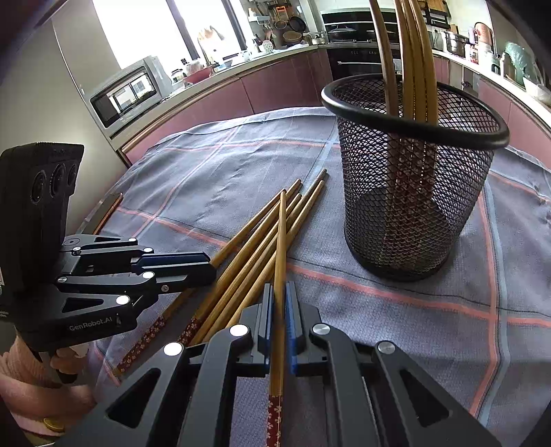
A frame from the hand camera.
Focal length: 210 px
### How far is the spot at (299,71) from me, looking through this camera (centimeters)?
approx. 135.4 centimeters

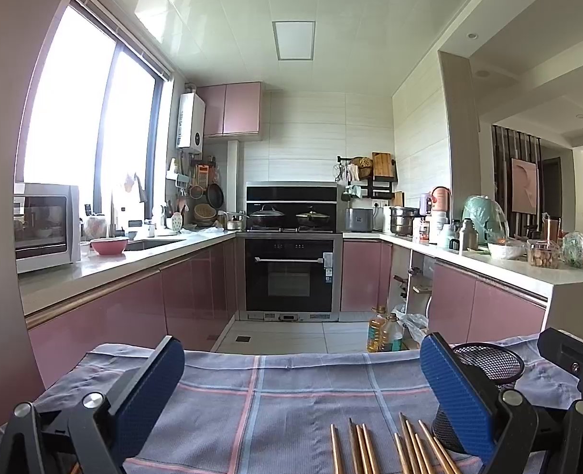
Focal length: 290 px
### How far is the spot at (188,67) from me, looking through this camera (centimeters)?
approx. 223.1 centimeters

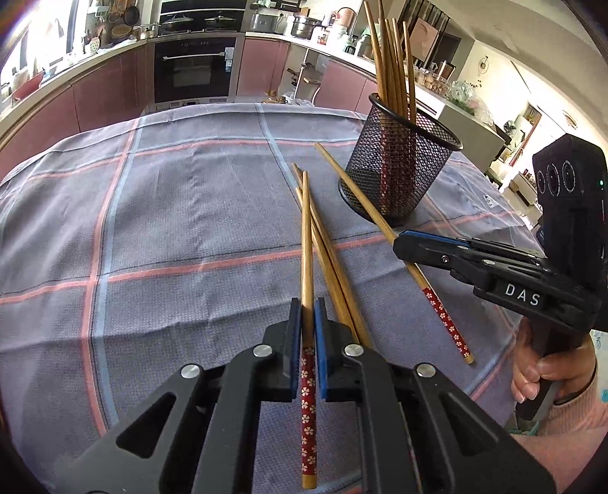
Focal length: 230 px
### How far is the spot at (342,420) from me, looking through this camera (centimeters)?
approx. 10.1 centimeters

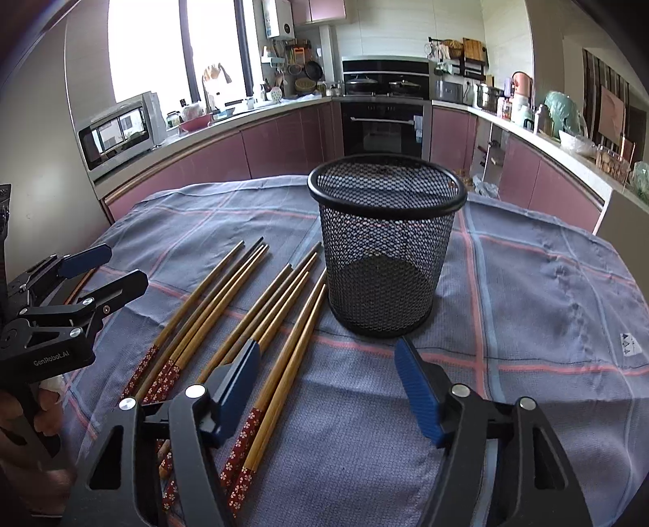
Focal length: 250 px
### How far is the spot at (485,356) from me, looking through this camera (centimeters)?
approx. 13.6 centimeters

